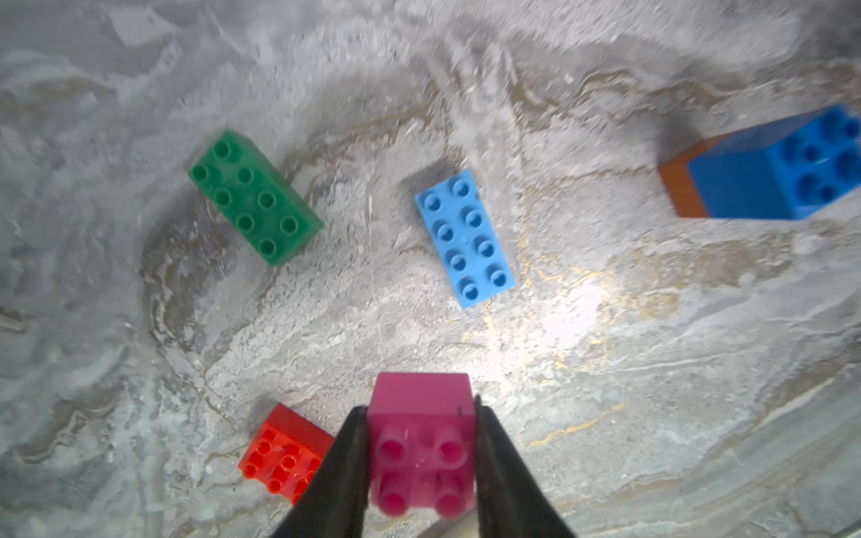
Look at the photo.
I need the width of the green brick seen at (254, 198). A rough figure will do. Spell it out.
thirty-five millimetres
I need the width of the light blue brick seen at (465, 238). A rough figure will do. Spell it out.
thirty-one millimetres
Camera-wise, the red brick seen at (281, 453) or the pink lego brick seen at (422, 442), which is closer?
the pink lego brick
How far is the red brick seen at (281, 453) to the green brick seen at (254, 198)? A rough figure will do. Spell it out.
one hundred thirty-five millimetres
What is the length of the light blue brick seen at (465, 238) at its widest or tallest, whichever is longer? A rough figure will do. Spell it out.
sixty-three millimetres
